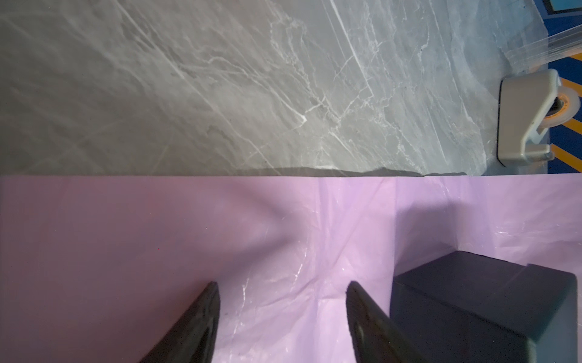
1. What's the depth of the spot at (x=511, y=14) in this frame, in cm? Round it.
The spot at (x=511, y=14) sits about 33 centimeters away.
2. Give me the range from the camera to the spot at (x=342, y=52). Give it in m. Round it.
The spot at (x=342, y=52) sits about 0.14 meters away.
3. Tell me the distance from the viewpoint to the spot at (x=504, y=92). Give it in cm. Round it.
I'd say 30 centimeters.
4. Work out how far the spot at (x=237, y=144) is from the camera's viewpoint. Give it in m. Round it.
Close to 0.10 meters.
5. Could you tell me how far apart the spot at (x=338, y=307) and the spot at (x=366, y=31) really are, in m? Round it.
Somewhere around 0.19 meters.
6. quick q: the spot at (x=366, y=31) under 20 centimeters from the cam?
yes
